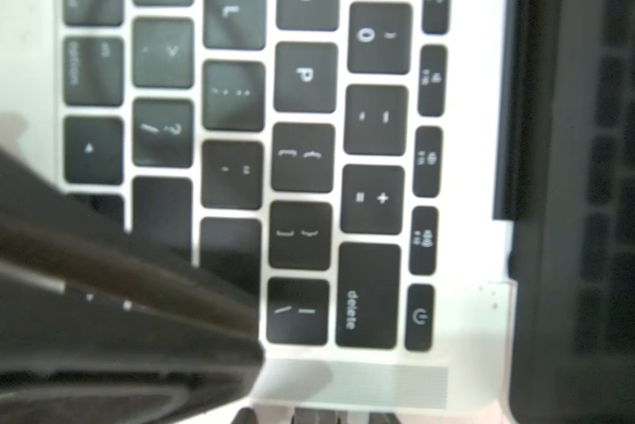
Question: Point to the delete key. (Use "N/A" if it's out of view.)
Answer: (369,296)

